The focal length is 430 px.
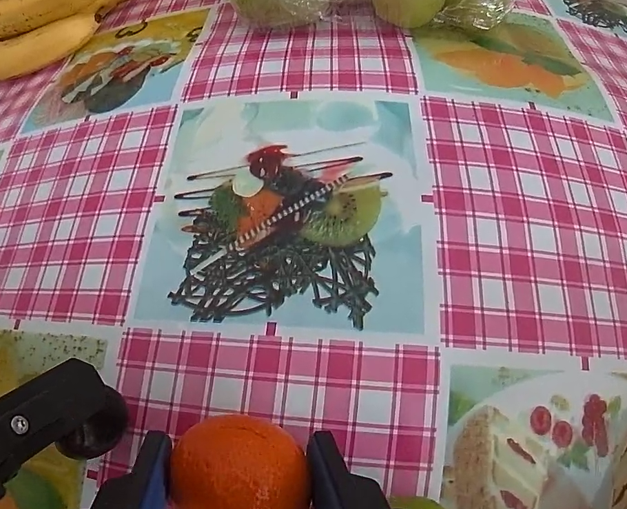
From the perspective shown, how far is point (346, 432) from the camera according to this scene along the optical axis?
5.31 inches

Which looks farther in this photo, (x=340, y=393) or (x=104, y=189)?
(x=104, y=189)

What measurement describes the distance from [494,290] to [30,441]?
0.539ft

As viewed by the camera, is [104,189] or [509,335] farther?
[104,189]

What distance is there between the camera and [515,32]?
0.234 meters

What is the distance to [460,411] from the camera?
5.29 inches

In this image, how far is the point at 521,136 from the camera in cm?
18.8

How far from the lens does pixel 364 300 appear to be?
156 millimetres

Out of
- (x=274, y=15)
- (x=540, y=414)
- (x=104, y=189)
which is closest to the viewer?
(x=540, y=414)

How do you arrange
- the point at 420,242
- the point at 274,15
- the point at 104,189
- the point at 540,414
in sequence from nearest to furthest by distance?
the point at 540,414
the point at 420,242
the point at 104,189
the point at 274,15

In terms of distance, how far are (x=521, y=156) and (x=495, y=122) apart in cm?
2.2

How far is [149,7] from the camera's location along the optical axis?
11.47 inches

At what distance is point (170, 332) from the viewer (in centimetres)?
15.7

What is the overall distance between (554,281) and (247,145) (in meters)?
0.148

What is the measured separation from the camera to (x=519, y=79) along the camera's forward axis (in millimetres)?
206

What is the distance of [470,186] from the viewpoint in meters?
0.176

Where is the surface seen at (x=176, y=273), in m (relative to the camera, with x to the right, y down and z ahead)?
(-0.057, 0.007, 0.169)

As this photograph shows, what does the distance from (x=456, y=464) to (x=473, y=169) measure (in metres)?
0.122

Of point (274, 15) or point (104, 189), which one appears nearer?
point (104, 189)

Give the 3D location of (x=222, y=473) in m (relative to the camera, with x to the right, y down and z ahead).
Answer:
(-0.021, 0.053, 0.090)

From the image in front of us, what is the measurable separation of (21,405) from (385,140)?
177 millimetres

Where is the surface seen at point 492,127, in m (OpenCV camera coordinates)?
(0.090, -0.065, 0.191)

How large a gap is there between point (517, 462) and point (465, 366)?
40 mm
